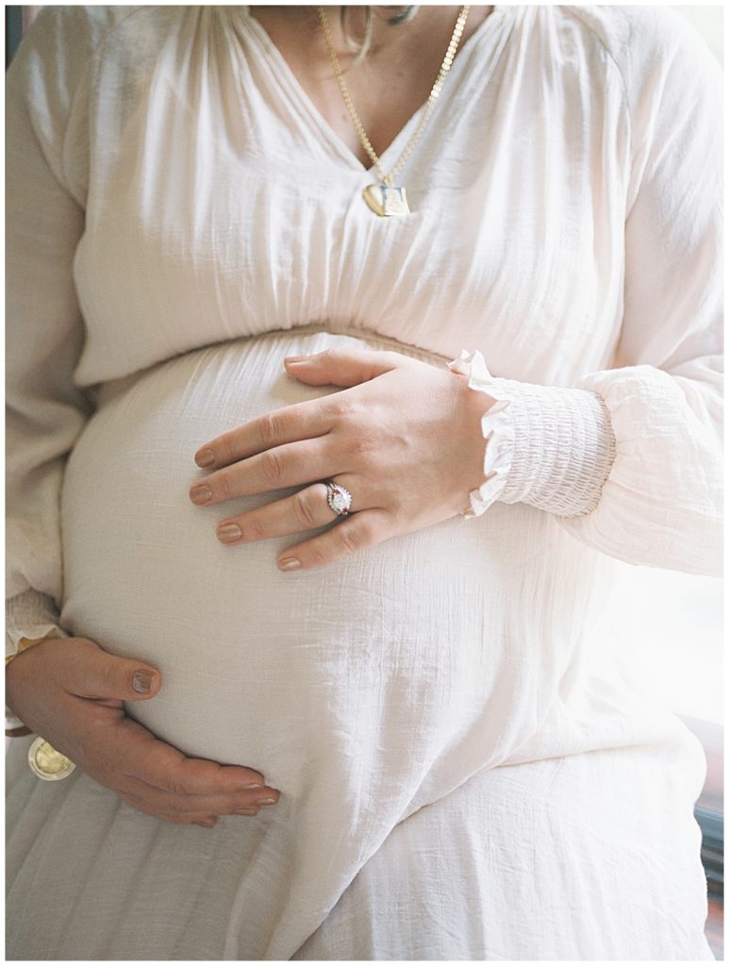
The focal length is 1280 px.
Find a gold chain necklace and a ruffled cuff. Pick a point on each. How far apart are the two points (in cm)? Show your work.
Gold chain necklace: pixel (387, 187), depth ≈ 77.8 cm
Ruffled cuff: pixel (538, 444), depth ≈ 71.9 cm
Offset in the image plane ≈ 18.0 cm
Depth offset = 77.8 - 71.9 = 5.9 cm
Distance = √(offset in the image plane² + depth offset²) = √(18.0² + 5.9²) = 18.9 cm
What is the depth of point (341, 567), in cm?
71.3
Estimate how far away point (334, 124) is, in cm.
80.7
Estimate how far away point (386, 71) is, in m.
0.82
